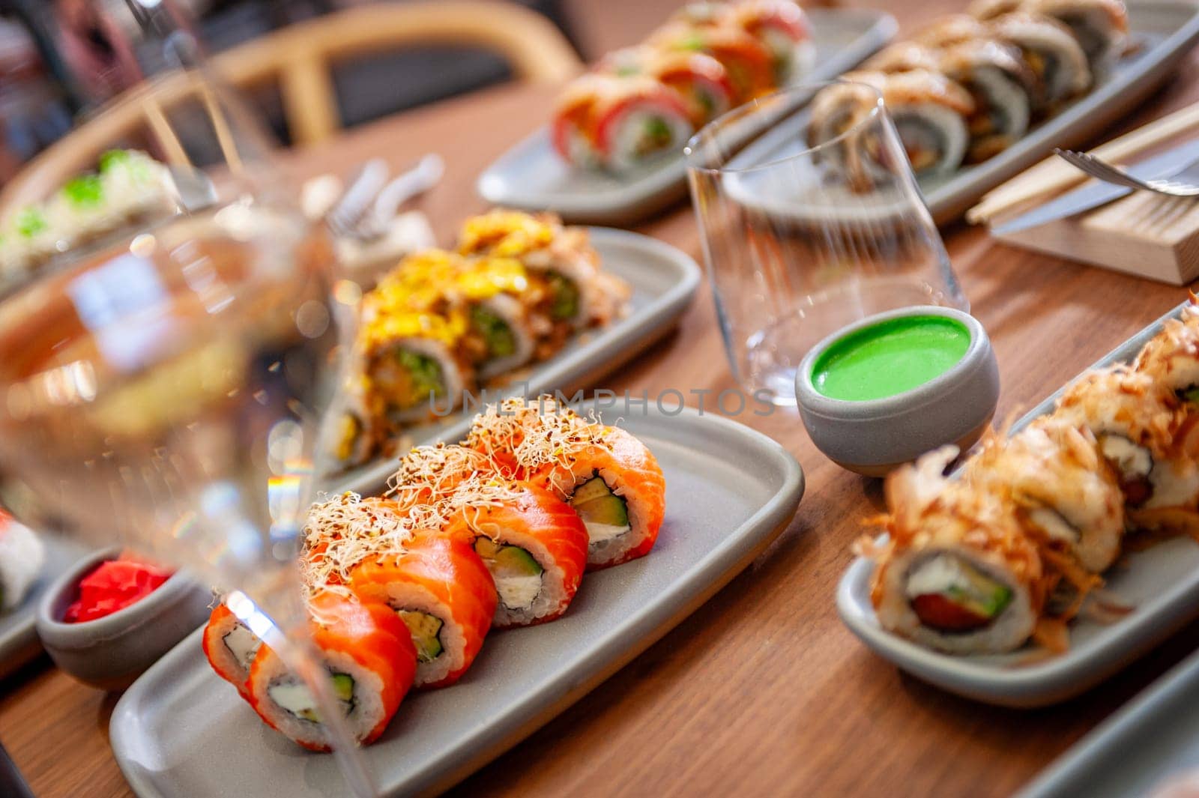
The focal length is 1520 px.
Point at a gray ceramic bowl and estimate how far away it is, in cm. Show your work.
Position in the image: (903, 411)
Endpoints: (809, 433), (997, 375)
Size in the image = √((997 − 809)² + (433 − 375)²) = 197 px
Physical size ≈ 6.3 cm
Distance from the camera = focal length × physical size ÷ size in the image = 1520 × 6.3 ÷ 197 = 48.6 cm
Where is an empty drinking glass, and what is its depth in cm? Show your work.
Position in the image: (808, 230)
Endpoints: (794, 403), (818, 84)
Size in the image = √((818 − 794)² + (403 − 84)²) = 320 px
Physical size ≈ 12.0 cm
Distance from the camera = focal length × physical size ÷ size in the image = 1520 × 12.0 ÷ 320 = 57.0 cm
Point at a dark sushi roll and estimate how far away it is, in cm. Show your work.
Position in the image: (992, 92)
Endpoints: (977, 40), (1005, 149)
Size in the image = √((1005 − 977)² + (149 − 40)²) = 113 px
Physical size ≈ 4.9 cm
Distance from the camera = focal length × physical size ÷ size in the image = 1520 × 4.9 ÷ 113 = 65.9 cm
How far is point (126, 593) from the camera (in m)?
0.569
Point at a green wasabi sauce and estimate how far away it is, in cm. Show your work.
Position in the image: (890, 357)
Endpoints: (812, 381), (969, 333)
Size in the image = √((969 − 812)² + (381 − 333)²) = 164 px
Physical size ≈ 5.5 cm
Distance from the camera = focal length × physical size ÷ size in the image = 1520 × 5.5 ÷ 164 = 51.0 cm
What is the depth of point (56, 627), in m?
0.554
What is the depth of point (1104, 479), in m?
0.429
